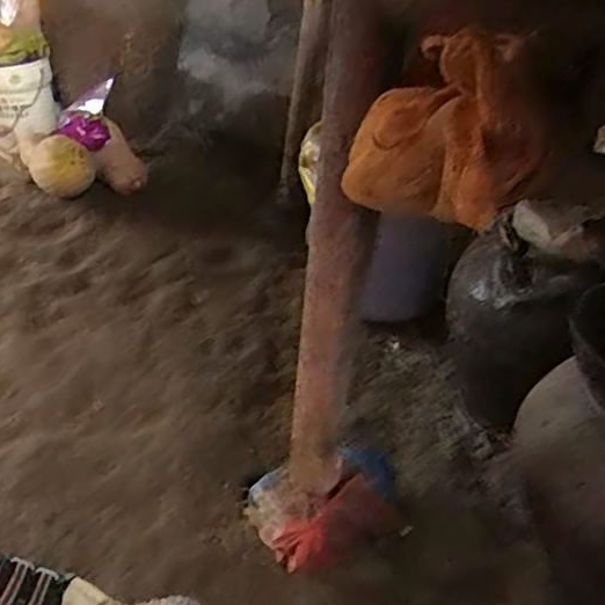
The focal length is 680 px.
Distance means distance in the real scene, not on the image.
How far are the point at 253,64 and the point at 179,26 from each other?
0.249 meters

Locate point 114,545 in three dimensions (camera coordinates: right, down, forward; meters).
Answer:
(-0.228, 0.294, 0.795)

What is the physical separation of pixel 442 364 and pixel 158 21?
44.39 inches

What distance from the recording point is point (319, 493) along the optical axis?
0.791 m

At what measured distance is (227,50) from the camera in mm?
1704

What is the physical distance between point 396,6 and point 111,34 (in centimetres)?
125.8

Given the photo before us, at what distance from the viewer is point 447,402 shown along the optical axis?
105.6 cm

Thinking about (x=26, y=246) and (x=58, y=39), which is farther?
(x=58, y=39)

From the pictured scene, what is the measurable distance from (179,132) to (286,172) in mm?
430

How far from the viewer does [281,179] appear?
1544mm

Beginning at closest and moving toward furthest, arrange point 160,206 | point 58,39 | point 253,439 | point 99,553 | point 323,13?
1. point 99,553
2. point 253,439
3. point 323,13
4. point 58,39
5. point 160,206

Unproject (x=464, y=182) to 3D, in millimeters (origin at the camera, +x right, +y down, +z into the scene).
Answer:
(100, -74, 429)

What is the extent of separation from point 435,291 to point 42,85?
1.163 meters

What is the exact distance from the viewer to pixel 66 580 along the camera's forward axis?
0.721 metres

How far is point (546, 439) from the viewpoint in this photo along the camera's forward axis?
0.823 metres

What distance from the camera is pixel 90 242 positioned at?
53.35 inches

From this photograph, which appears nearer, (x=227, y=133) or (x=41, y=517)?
(x=41, y=517)

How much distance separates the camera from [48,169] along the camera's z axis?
145.3cm

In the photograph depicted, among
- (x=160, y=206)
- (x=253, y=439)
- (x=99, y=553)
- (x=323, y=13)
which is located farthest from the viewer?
(x=160, y=206)

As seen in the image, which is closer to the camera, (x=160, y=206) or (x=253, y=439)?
(x=253, y=439)

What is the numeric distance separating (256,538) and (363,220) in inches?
17.00

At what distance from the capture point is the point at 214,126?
1.751 m

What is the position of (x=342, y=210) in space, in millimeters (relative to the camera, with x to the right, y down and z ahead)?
(36, -83, 618)
